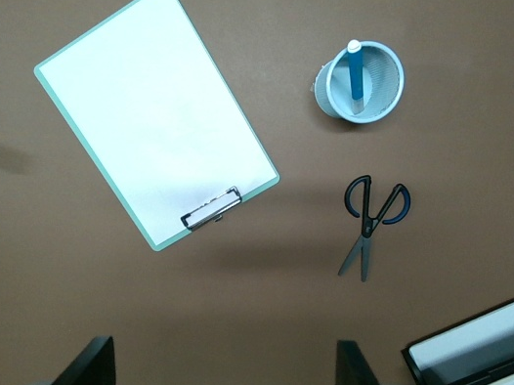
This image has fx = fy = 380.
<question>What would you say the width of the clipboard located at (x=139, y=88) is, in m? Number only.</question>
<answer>0.221</answer>
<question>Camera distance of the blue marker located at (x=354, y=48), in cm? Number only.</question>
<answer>40.6</answer>
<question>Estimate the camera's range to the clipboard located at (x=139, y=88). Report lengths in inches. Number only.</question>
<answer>20.7</answer>
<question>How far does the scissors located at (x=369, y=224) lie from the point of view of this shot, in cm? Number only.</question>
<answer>56.6</answer>
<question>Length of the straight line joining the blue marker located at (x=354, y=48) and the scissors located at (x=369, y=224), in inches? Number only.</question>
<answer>10.3</answer>
